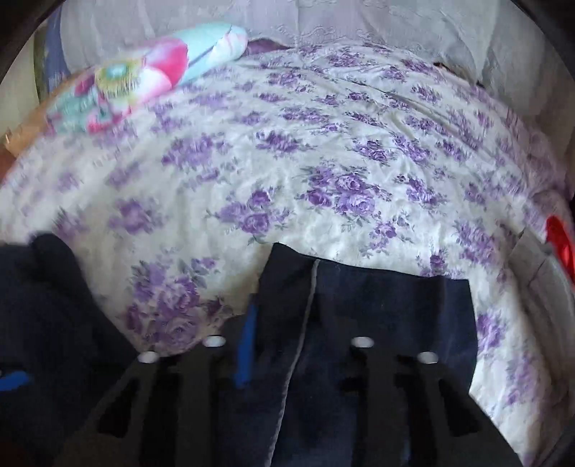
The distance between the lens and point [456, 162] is 0.239 meters.
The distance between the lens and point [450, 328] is 0.116 meters.
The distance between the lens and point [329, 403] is 0.090 meters.
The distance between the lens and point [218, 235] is 0.144 meters.
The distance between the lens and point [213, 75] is 0.336 meters.
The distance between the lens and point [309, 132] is 0.227 meters.
